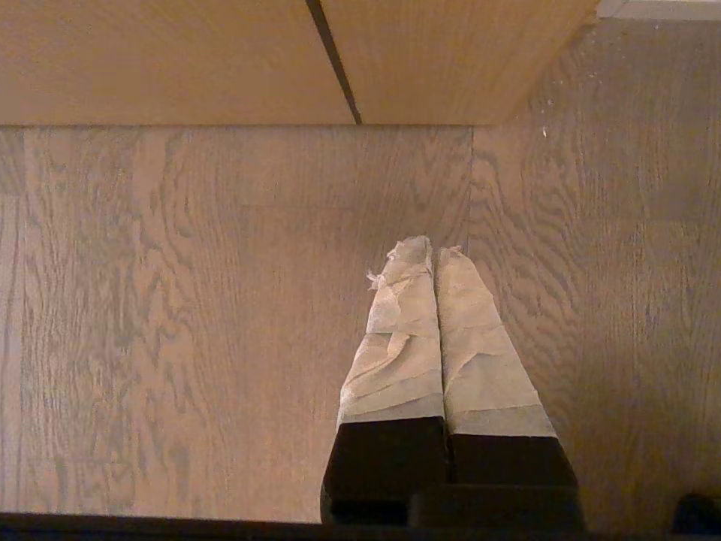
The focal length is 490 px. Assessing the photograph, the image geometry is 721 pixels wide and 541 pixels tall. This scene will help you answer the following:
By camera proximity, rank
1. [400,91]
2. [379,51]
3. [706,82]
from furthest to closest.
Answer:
[706,82] > [400,91] > [379,51]

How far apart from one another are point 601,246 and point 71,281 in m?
0.63

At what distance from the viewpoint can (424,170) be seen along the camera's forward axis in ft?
1.83

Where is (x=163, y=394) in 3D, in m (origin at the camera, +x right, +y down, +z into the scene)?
(-0.238, 0.150, 0.601)

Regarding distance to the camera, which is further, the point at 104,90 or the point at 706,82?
the point at 706,82

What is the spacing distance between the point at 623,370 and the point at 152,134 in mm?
616

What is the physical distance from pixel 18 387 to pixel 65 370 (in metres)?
0.07

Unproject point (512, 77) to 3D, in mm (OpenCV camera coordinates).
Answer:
(121, -152, 380)

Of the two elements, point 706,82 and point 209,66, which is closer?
point 209,66

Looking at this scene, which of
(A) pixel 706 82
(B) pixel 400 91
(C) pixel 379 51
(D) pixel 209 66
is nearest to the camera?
(C) pixel 379 51

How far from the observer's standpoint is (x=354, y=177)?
1.856 feet

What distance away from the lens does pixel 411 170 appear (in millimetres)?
560

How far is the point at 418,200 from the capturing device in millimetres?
561

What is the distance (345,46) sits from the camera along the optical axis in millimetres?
335

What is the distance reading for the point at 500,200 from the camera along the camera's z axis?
1.816ft

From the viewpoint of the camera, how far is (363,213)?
0.57m

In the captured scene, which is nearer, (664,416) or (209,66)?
(209,66)

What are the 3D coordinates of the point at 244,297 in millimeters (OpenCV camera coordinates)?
(-136, 33, 585)

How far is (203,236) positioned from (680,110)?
564 mm

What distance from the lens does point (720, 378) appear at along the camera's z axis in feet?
1.78

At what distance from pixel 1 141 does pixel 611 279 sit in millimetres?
738

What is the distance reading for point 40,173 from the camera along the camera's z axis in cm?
59.7

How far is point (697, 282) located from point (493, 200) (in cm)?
25.4
